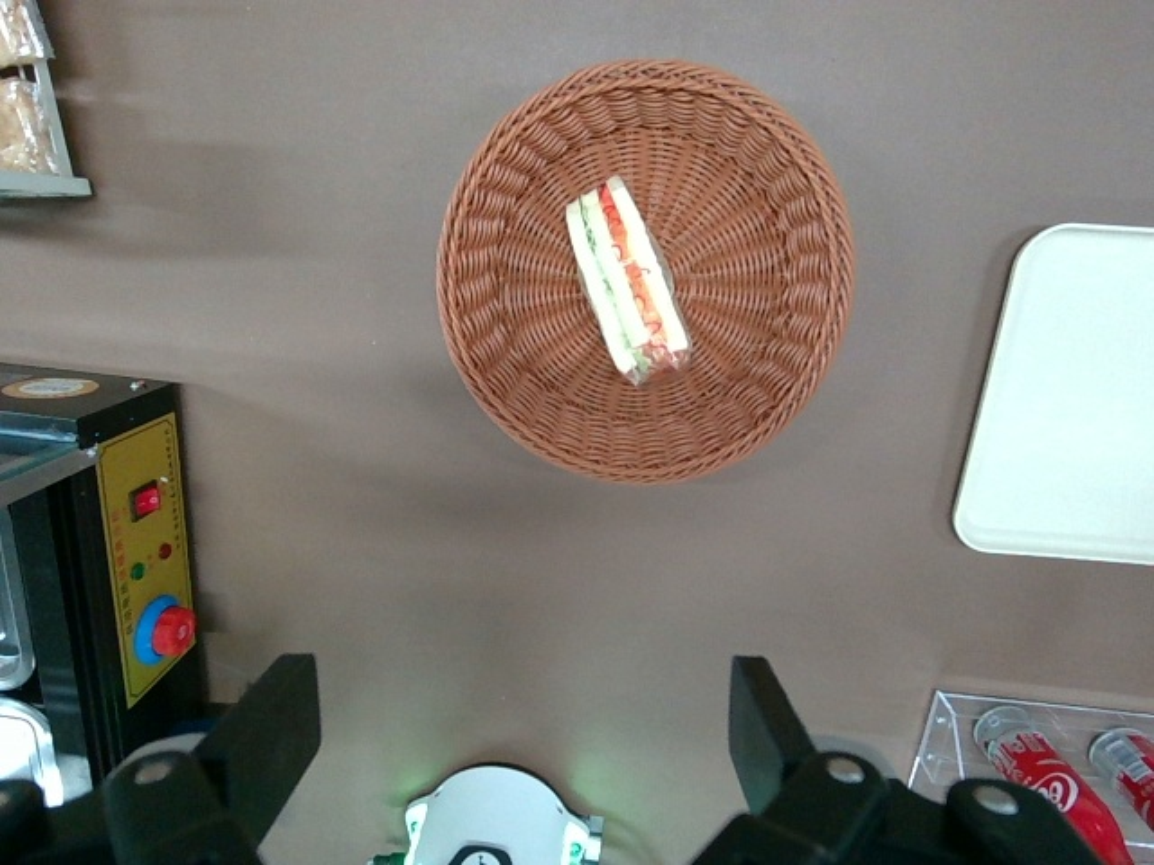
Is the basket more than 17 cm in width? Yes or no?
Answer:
Yes.
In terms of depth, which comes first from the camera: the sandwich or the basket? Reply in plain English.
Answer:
Should be the sandwich.
